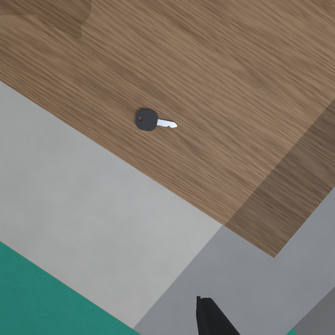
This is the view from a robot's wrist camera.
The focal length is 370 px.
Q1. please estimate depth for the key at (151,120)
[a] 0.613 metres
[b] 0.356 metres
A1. b

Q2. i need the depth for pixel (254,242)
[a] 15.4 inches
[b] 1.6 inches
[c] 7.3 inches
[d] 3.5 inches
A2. a

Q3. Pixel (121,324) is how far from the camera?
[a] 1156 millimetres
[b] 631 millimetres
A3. a

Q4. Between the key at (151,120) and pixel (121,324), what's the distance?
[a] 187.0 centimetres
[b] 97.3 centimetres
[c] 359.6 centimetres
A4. b

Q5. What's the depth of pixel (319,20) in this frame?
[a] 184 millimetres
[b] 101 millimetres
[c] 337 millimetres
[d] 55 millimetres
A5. c

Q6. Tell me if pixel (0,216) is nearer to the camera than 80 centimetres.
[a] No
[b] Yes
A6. b

